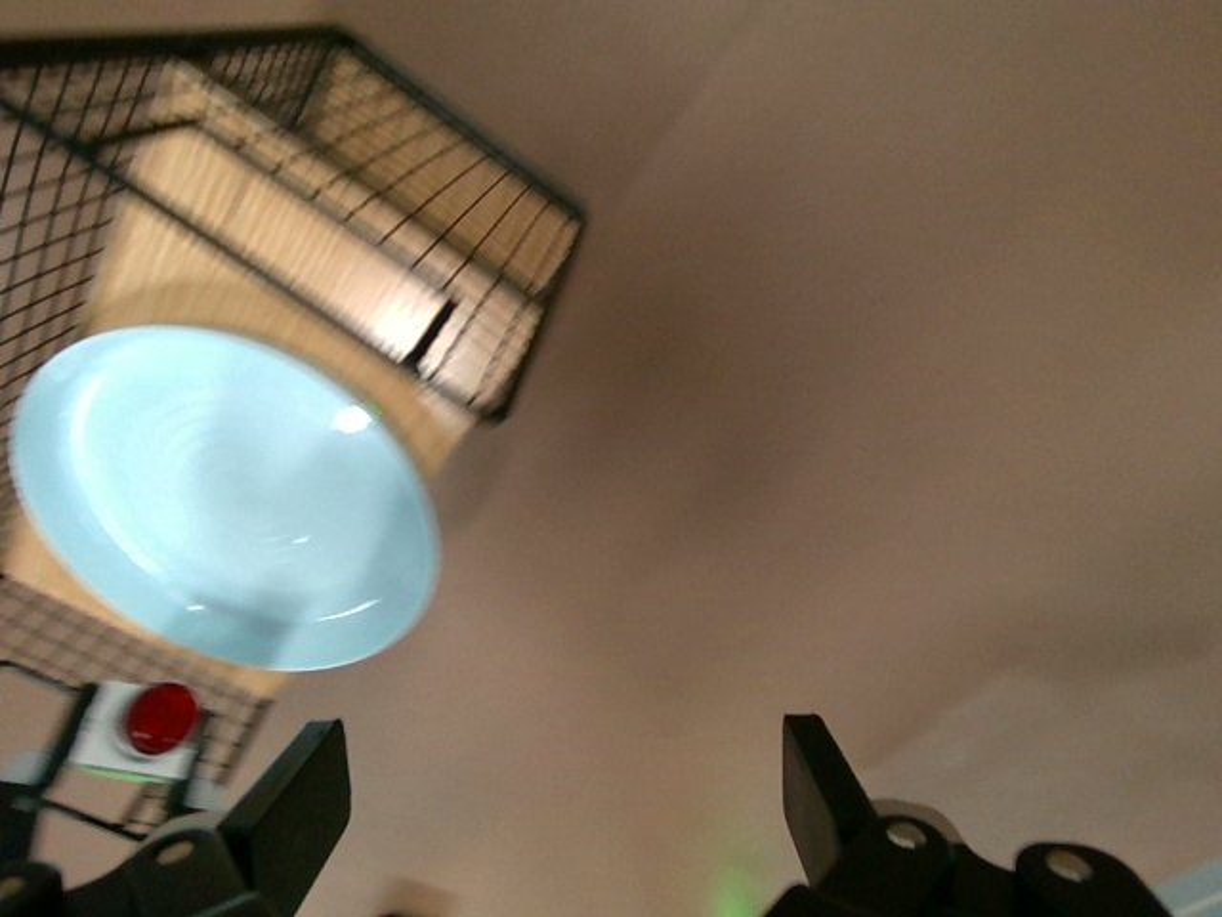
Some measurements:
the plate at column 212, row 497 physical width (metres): 0.19
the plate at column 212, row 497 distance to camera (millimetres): 341
